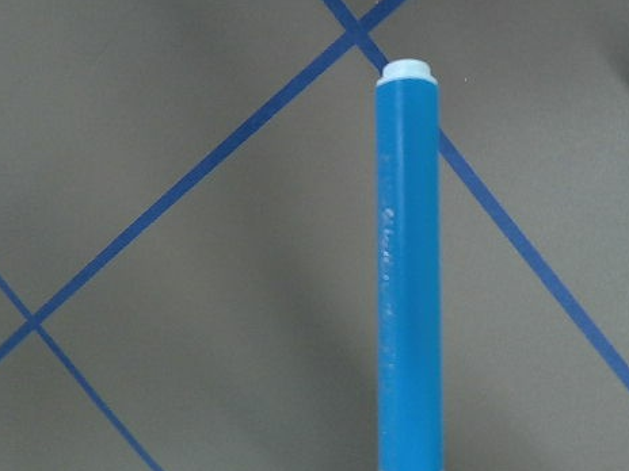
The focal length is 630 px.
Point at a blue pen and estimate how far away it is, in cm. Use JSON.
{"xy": [406, 96], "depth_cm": 14.1}
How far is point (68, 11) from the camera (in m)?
0.46
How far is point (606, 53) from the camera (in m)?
0.36
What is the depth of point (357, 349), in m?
0.47
